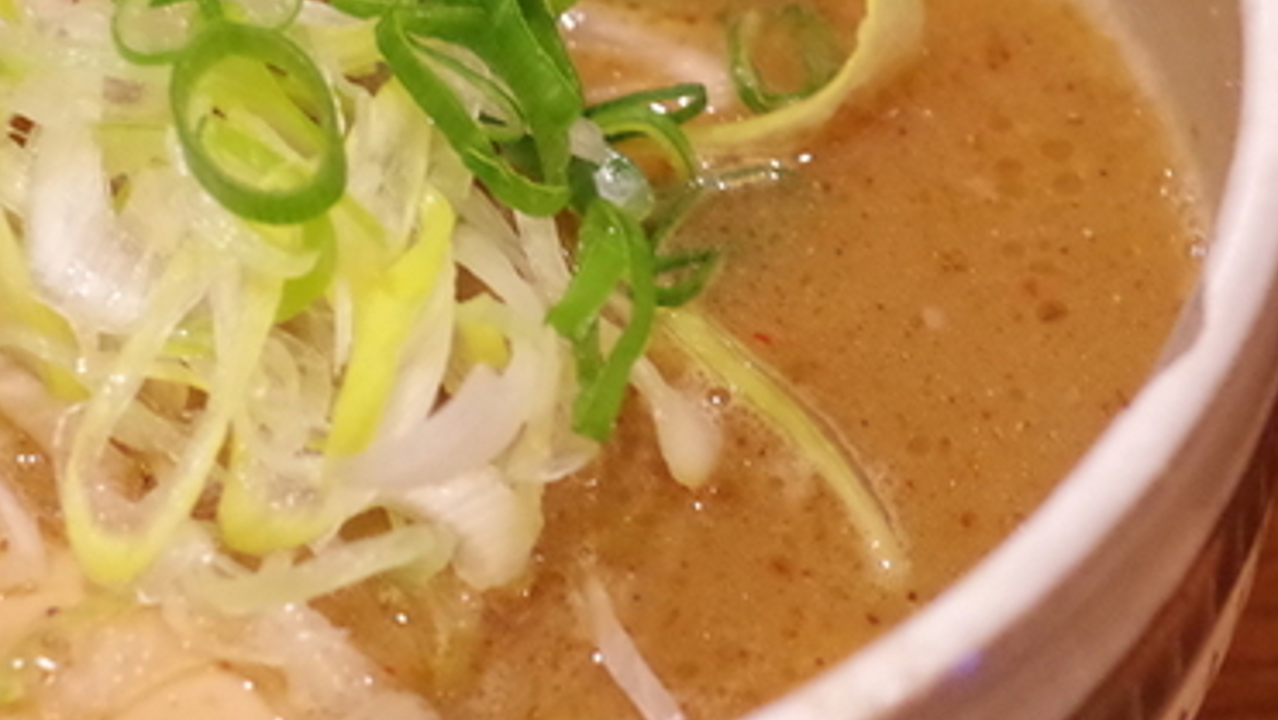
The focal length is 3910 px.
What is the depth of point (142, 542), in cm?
26.1
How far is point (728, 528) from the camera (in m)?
0.271
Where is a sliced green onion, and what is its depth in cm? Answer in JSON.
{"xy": [260, 125], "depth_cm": 27.5}
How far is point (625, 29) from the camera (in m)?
0.308
